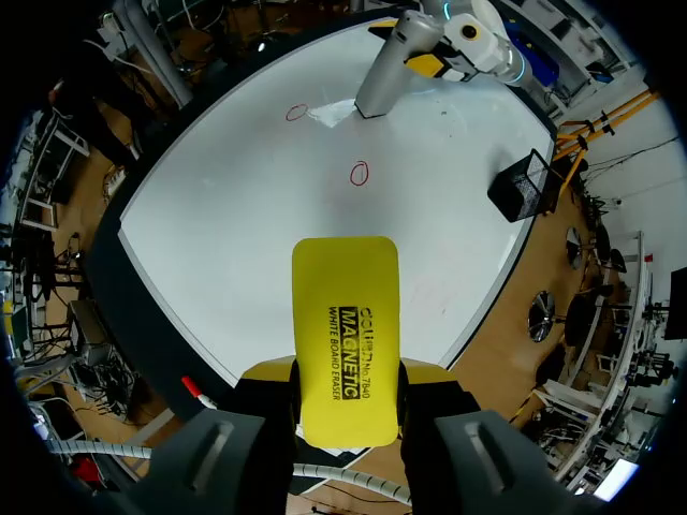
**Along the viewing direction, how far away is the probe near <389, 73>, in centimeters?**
Its depth is about 20.4 cm.

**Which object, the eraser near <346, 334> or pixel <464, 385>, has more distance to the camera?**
Pixel <464, 385>, by depth.

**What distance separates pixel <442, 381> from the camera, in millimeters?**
Depth: 75 mm.

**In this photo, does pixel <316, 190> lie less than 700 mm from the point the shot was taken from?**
Yes

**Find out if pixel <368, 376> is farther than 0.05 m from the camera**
Yes

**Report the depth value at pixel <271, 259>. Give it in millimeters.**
About 279 mm from the camera.

